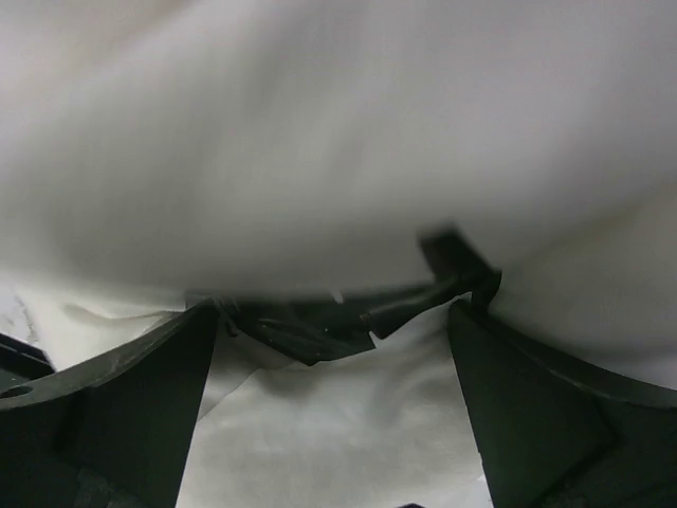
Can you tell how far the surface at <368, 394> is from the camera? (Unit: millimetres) 154
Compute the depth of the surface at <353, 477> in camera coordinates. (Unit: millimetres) 165
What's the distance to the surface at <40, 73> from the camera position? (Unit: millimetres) 207
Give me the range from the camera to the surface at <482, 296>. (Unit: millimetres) 148
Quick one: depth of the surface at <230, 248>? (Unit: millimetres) 173
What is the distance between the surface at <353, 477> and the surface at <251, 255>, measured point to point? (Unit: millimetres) 99
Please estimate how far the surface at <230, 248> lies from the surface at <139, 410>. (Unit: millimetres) 90
